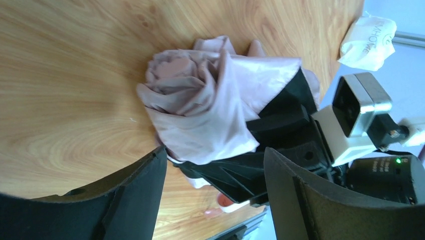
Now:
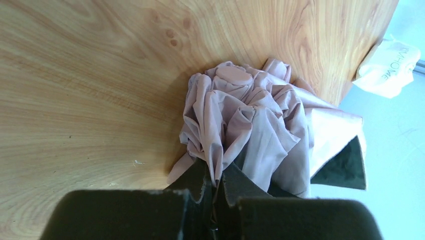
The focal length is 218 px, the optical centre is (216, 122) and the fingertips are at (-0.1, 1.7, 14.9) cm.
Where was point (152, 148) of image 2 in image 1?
[142, 108]
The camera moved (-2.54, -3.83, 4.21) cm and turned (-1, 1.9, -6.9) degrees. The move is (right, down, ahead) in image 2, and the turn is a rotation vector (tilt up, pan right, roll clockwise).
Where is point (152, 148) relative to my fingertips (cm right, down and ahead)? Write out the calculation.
Same point in image 1: (142, 108)
Lens distortion: small
With the camera's turn undone = (142, 108) rotated by (1, -1.9, 6.9) degrees = (136, 95)
Shift in y = 95 − 148 = -53 px
Pixels from centre = 95 − 122 = -27 px
Depth = (focal length × move down − pixels from centre × move ahead) ÷ shift = (218 × (-3.83) − (-27) × 4.21) ÷ (-53) = (-834.94 − (-113.67)) ÷ (-53) = -721.27 ÷ (-53) = 13.6 cm
Right of the camera = (x − centre x) × depth ÷ focal length = (152 − 216) × 13.6 ÷ 218 = -4.0 cm
Down from the camera = (y − centre y) × depth ÷ focal length = (148 − 122) × 13.6 ÷ 218 = 1.6 cm
From the fingertips = (right, down, depth) − fingertips = (-4.0, 1.6, 13.6) − (-0.1, 1.7, 14.9) = (-3.9, -0.1, -1.3) cm
Between the fingers? maybe
